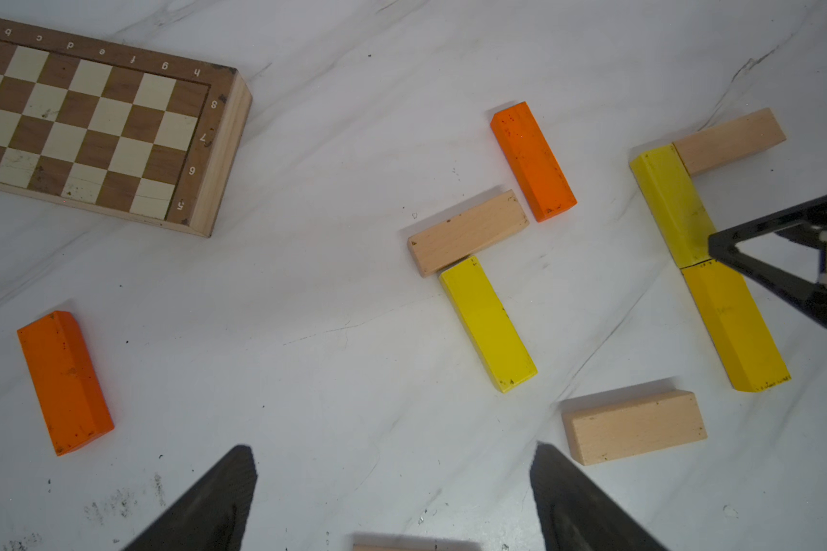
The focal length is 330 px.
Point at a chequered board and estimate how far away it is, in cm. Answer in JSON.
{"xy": [50, 123], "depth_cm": 23.7}
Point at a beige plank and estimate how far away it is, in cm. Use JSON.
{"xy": [657, 422], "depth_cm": 22.0}
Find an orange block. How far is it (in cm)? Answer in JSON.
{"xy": [69, 394], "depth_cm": 22.0}
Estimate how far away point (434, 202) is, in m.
0.261
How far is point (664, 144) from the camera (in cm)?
27.0
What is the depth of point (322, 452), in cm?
22.8
